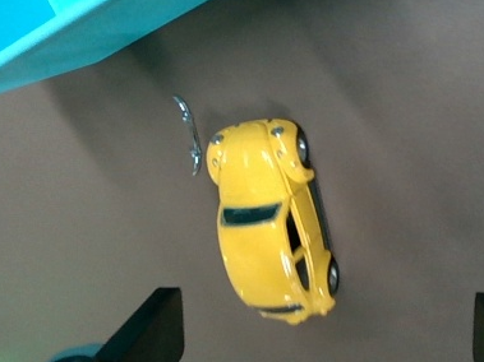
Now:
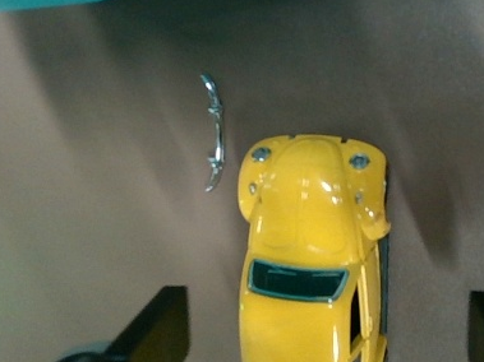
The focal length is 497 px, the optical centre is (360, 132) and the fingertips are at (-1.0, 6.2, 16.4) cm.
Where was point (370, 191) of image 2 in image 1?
[288, 149]
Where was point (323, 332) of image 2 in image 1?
[271, 242]
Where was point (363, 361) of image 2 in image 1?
[308, 263]
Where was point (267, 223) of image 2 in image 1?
[227, 182]
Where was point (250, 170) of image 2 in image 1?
[212, 151]
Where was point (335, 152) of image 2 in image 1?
[262, 128]
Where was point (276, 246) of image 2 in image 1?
[235, 196]
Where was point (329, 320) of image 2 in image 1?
[273, 234]
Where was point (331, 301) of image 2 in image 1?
[272, 222]
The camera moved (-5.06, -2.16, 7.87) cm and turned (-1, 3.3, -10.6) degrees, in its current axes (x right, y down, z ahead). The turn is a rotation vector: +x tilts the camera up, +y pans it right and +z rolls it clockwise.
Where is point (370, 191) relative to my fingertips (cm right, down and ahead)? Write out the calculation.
In image 1: (288, 149)
Lens distortion: small
Without the rotation = (288, 149) rotated by (1, -3.3, 10.6) degrees = (258, 124)
Shift in x = 258 − 370 = -112 px
Pixels from centre = 258 − 360 = -102 px
Depth = (focal length × move right − pixels from centre × move ahead) ÷ shift = (497 × (-5.06) − (-102) × 7.87) ÷ (-112) = (-2514.82 − (-802.74)) ÷ (-112) = -1712.08 ÷ (-112) = 15.3 cm
Right of the camera = (x − centre x) × depth ÷ focal length = (370 − 360) × 15.3 ÷ 497 = 0.3 cm
Down from the camera = (y − centre y) × depth ÷ focal length = (191 − 132) × 15.3 ÷ 497 = 1.8 cm
From the fingertips = (right, down, depth) − fingertips = (0.3, 1.8, 15.3) − (-1.0, 6.2, 16.4) = (1.3, -4.4, -1.1) cm
Between the fingers? no
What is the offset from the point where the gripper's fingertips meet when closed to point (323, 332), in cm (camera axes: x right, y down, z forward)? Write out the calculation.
In image 1: (271, 242)
Lens distortion: small
Without the rotation = (271, 242) rotated by (1, -3.3, 10.6) degrees = (223, 213)
Shift in y = 213 − 332 = -119 px
Pixels from centre = 213 − 132 = 81 px
Depth = (focal length × move down − pixels from centre × move ahead) ÷ shift = (497 × (-2.16) − 81 × 7.87) ÷ (-119) = (-1073.52 − 637.47) ÷ (-119) = -1710.99 ÷ (-119) = 14.4 cm
Right of the camera = (x − centre x) × depth ÷ focal length = (323 − 360) × 14.4 ÷ 497 = -1.1 cm
Down from the camera = (y − centre y) × depth ÷ focal length = (332 − 132) × 14.4 ÷ 497 = 5.8 cm
From the fingertips = (right, down, depth) − fingertips = (-1.1, 5.8, 14.4) − (-1.0, 6.2, 16.4) = (-0.1, -0.4, -2.0) cm
Between the fingers? yes
